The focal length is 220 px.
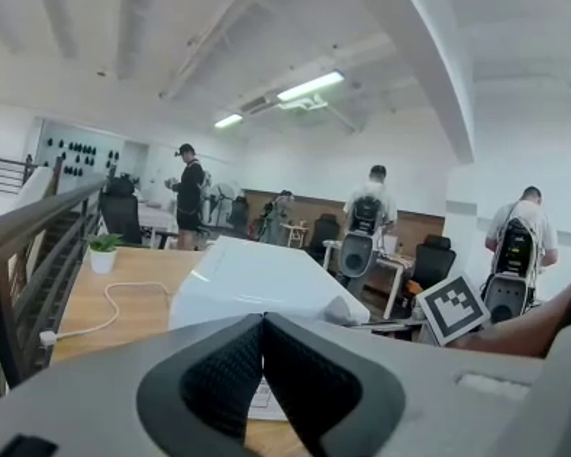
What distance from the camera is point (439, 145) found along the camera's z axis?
2.77m

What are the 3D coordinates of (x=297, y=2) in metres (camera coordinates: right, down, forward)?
(0.205, -2.498, 1.722)

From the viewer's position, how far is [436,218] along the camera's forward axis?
110.20 inches

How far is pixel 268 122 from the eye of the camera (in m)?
5.05

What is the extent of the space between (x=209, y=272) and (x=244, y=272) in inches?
2.92

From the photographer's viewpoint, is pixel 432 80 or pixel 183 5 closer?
pixel 432 80

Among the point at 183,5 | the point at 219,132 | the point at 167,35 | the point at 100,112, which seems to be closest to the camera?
the point at 183,5

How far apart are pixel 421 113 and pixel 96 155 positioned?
749.4 cm

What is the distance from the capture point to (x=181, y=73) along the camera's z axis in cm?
338.8

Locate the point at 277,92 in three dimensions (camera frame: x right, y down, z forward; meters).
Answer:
(-0.095, -2.161, 3.097)

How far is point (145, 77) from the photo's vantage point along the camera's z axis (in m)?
3.75

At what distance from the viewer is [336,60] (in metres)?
2.53

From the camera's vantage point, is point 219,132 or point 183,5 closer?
point 183,5

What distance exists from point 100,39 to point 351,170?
17.745ft

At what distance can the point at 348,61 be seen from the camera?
2.50m

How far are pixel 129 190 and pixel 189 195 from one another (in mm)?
1134

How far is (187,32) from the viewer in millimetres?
2384

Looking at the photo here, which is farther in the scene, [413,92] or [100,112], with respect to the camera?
[100,112]

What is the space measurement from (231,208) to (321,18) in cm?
509.6

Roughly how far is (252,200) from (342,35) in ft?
14.55

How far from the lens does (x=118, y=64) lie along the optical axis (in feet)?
10.35

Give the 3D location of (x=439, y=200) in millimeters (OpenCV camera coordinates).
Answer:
(2171, -338, 2780)

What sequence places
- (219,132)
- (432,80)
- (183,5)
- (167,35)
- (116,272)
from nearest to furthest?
(116,272)
(432,80)
(183,5)
(167,35)
(219,132)
